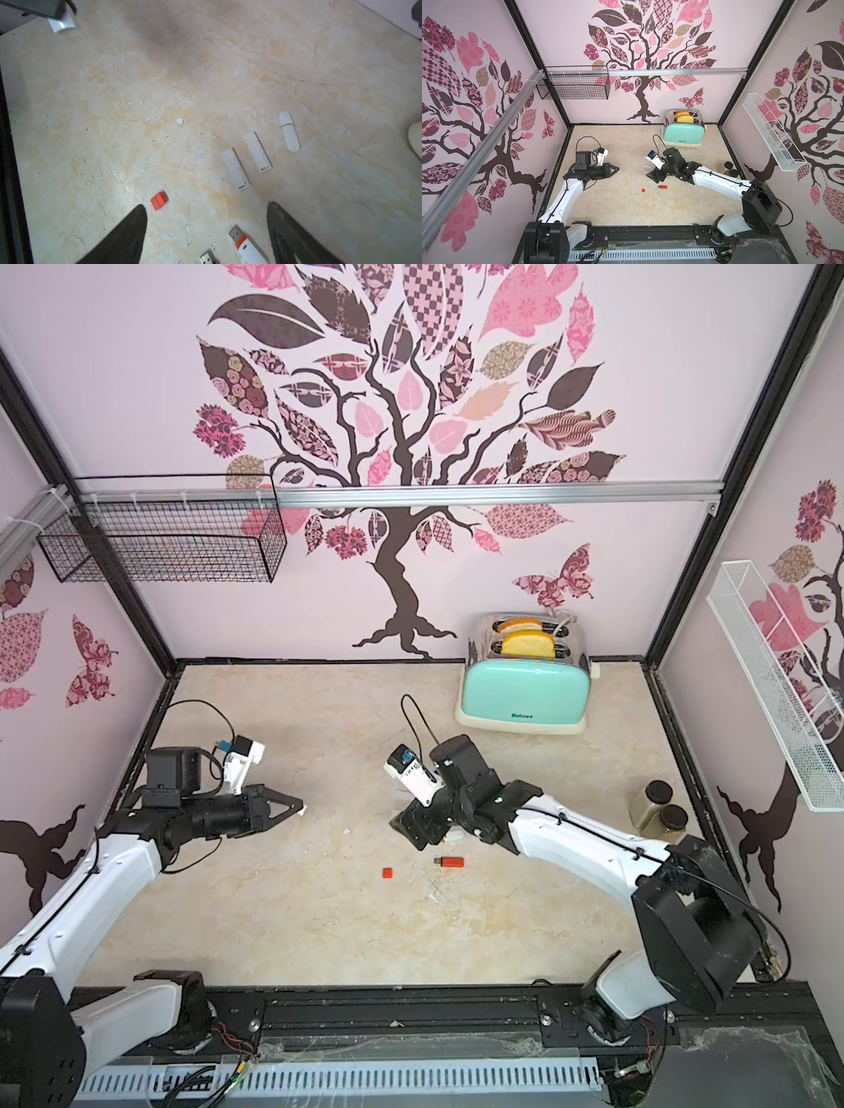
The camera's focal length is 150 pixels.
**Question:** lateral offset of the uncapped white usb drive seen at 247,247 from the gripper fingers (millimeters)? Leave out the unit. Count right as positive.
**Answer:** +51

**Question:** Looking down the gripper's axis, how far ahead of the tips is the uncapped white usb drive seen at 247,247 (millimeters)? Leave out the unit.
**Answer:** 39

